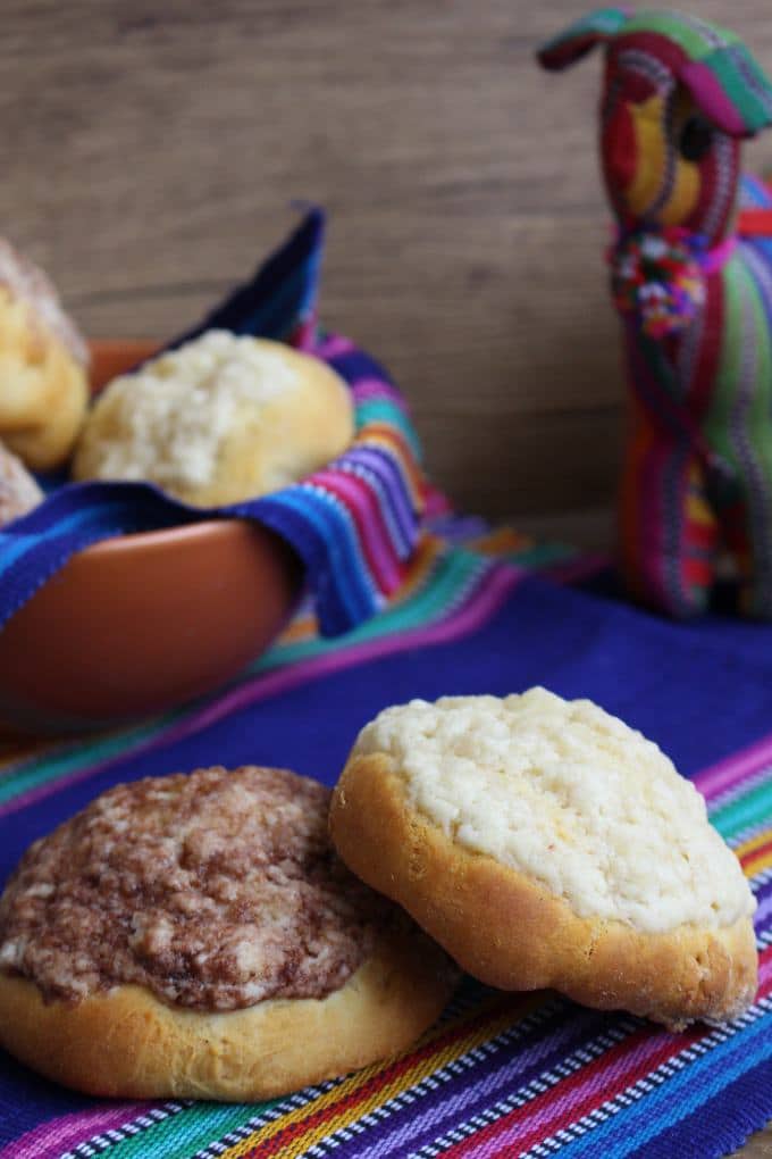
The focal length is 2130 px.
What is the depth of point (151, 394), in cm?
65.4
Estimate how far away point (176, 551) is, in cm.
60.9
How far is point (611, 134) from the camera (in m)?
0.67
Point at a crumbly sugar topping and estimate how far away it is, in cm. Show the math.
Location: (567, 803)
Endpoints: (382, 713), (754, 901)
Size in the image = sqrt((754 - 382)^2 + (901 - 713)^2) = 417 px
Physical size: about 9.8 cm
Distance from the camera = focal length * physical size / size in the image = 2130 * 9.8 / 417 = 50.1 cm
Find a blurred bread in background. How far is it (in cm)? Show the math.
Location: (219, 420)
Endpoints: (80, 440), (351, 402)
Size in the image = sqrt((351 - 80)^2 + (440 - 402)^2) = 274 px
Physical size: about 8.3 cm
Distance from the camera = focal length * physical size / size in the image = 2130 * 8.3 / 274 = 64.5 cm
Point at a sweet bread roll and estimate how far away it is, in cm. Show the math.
Location: (552, 852)
Endpoints: (354, 748), (754, 967)
Size in the image = sqrt((754 - 354)^2 + (967 - 748)^2) = 456 px
Physical size: about 10.6 cm
Distance from the camera = focal length * physical size / size in the image = 2130 * 10.6 / 456 = 49.5 cm
